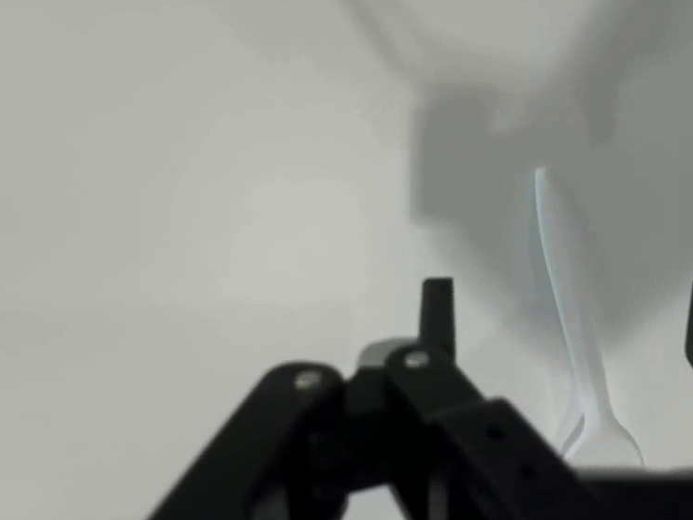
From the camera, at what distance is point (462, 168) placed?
21.5cm

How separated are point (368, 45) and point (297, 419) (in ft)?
0.444

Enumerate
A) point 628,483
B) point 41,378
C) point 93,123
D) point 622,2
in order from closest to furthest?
1. point 628,483
2. point 622,2
3. point 93,123
4. point 41,378

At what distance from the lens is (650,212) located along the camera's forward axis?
0.211 metres

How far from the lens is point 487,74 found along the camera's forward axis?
206 millimetres

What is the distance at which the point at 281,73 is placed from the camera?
0.214 m

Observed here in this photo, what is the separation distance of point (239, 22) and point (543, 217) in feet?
0.366

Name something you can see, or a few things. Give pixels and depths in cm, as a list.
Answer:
- white spoon [576, 316]: 22.4 cm

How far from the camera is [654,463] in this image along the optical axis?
236 mm

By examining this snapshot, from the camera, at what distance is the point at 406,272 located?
0.227 m

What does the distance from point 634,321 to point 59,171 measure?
193 millimetres

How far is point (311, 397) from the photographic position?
0.371 feet

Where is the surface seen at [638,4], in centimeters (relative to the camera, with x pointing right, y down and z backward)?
(8.7, -7.7, -19.5)

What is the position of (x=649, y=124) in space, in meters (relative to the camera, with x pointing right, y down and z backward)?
(0.095, -0.042, -0.204)

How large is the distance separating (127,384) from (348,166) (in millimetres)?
109

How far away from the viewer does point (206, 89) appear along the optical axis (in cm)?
21.9

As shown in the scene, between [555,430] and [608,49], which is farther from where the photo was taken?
[555,430]

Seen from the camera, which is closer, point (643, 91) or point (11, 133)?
point (643, 91)
